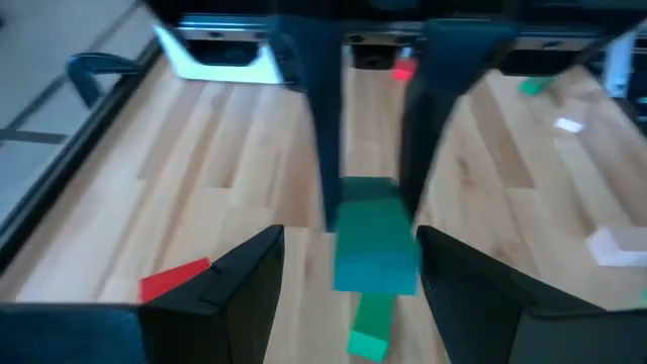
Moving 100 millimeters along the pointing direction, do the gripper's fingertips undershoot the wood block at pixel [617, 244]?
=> yes
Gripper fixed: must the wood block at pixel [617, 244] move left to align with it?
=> yes
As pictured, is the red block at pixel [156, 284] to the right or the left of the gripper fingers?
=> left
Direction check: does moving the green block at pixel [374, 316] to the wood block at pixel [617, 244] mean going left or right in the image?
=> right
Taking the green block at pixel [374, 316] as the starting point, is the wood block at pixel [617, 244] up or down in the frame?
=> up
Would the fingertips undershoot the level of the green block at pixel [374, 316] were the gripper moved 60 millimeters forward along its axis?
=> yes
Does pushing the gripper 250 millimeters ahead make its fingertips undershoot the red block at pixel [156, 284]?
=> no
